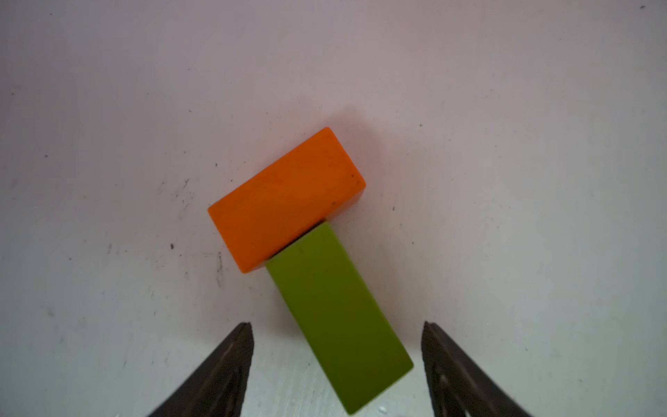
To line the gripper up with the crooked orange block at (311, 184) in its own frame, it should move 0.4 inches to the left and 2.0 inches up.
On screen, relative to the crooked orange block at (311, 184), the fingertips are lower.
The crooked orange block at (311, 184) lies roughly 2.3 inches from the fingertips.
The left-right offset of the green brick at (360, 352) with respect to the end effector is 0.4 inches to the right.
